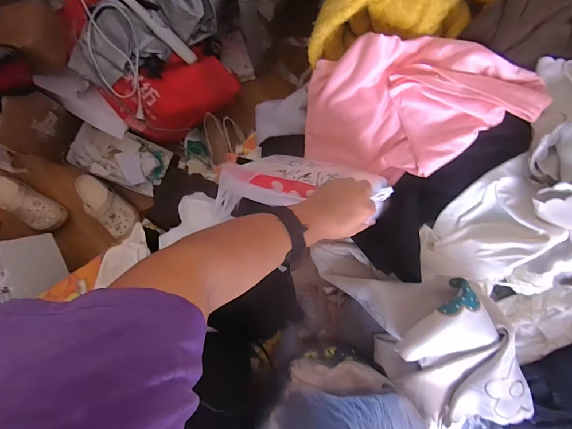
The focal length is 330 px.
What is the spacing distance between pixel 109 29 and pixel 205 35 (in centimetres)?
24.6

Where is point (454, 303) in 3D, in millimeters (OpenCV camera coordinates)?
(249, 130, 455)

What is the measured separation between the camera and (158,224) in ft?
2.470

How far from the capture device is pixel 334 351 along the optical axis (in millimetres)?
607

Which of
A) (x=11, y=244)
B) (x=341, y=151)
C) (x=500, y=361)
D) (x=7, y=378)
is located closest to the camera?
(x=7, y=378)

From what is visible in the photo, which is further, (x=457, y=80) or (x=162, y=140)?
(x=162, y=140)

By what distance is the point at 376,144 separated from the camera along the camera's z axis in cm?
58.1

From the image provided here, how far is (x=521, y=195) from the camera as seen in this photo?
0.480 meters

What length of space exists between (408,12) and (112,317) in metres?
0.560

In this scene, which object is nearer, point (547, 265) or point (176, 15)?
point (547, 265)

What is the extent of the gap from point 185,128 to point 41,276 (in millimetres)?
591

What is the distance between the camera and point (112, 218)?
3.678 ft

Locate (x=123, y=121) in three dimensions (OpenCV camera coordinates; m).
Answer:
(-0.477, -0.274, 1.094)

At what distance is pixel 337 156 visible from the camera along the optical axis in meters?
0.614

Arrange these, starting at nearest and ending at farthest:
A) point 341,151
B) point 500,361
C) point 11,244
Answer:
point 500,361 < point 341,151 < point 11,244

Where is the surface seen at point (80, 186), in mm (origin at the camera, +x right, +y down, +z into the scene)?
(-632, -82, 1138)

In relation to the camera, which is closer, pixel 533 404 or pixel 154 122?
pixel 533 404

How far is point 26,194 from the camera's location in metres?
1.125

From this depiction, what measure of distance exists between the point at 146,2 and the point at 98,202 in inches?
23.21

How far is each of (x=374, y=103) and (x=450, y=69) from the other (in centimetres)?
12.3

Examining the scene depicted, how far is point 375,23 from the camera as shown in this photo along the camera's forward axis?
550mm

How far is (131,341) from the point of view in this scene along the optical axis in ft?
0.600

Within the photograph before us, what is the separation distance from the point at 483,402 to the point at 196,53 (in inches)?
43.97
